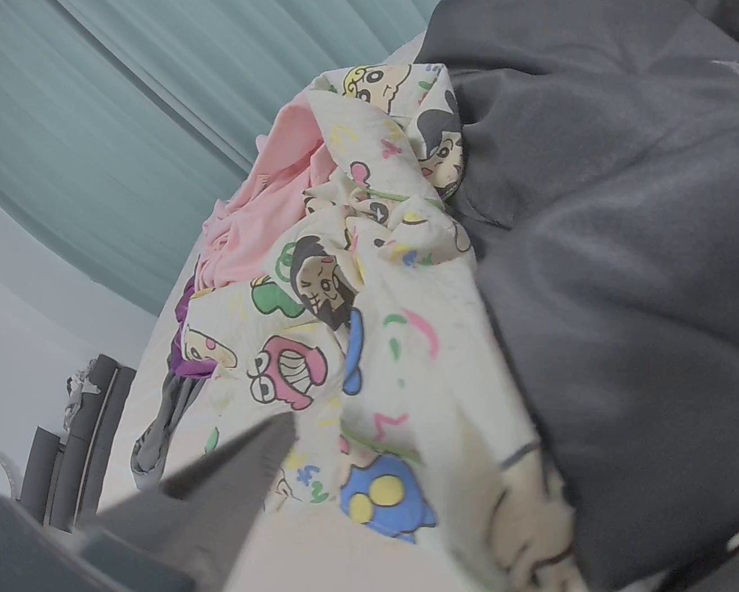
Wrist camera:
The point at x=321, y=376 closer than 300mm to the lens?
yes
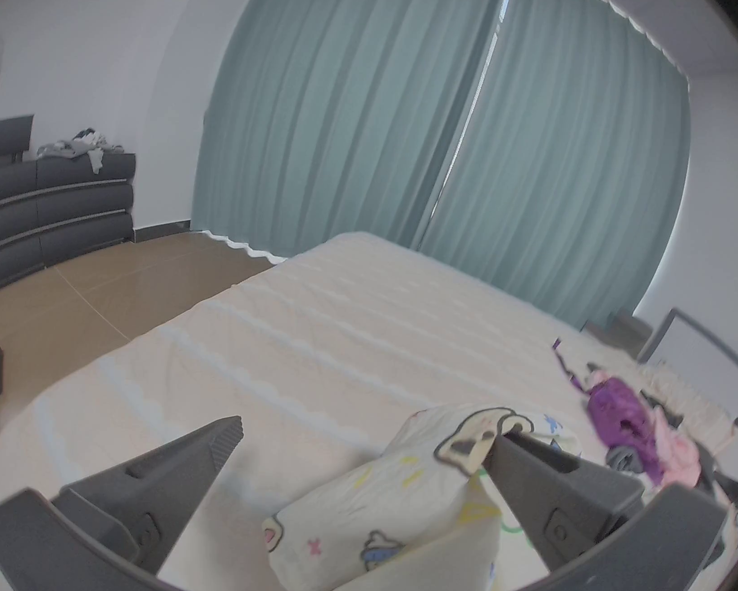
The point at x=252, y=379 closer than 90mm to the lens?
no
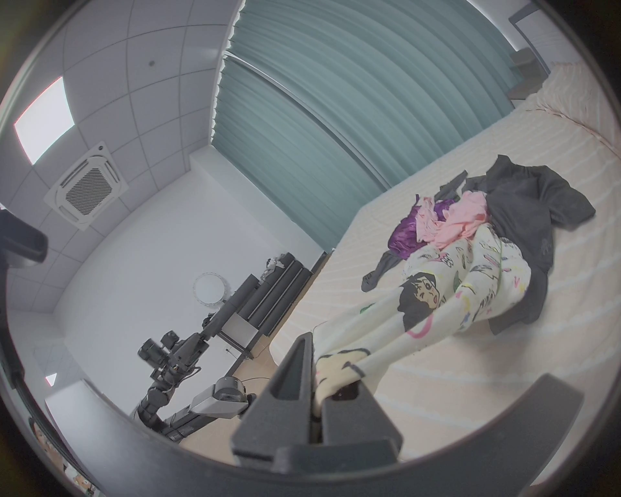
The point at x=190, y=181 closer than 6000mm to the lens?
yes
